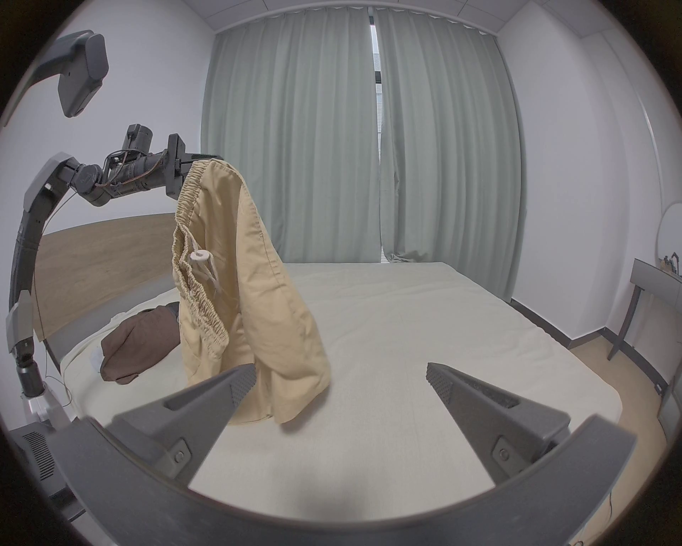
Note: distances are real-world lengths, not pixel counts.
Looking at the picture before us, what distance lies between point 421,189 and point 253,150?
53.17 inches

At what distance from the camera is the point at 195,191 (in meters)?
0.232

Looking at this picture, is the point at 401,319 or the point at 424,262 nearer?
the point at 401,319

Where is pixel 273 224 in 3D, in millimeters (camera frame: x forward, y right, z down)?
(1413, -543, -395)

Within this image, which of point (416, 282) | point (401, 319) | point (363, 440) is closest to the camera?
point (363, 440)

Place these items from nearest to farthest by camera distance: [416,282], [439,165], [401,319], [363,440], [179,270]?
[179,270] < [363,440] < [401,319] < [416,282] < [439,165]

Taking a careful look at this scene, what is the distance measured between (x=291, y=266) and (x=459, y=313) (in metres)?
1.166

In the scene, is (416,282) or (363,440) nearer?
(363,440)

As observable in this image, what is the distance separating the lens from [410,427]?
0.270m

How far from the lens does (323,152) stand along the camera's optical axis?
3.989 ft

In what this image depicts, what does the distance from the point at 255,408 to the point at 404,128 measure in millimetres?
1659

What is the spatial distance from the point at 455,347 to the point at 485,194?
1.372 m

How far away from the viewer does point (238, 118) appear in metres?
1.121

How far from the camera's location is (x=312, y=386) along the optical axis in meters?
0.280

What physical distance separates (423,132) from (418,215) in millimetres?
636

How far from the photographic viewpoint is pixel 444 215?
4.328 ft

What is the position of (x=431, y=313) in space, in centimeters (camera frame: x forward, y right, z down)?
(67.7, 36.2, 15.8)

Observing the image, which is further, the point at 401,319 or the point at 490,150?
the point at 490,150

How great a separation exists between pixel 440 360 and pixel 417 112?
1579 mm

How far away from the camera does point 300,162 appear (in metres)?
1.252

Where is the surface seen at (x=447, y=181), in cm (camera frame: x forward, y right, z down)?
(121.7, 83.0, -71.3)

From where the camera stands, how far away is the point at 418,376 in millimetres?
388

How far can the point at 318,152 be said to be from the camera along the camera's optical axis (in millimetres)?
1214
